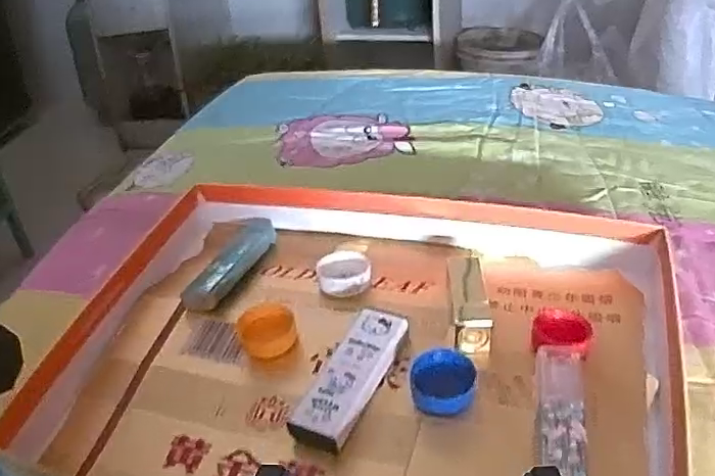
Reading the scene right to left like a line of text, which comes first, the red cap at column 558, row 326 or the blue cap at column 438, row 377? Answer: The red cap.
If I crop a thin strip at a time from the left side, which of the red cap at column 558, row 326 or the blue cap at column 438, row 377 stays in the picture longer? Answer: The red cap.
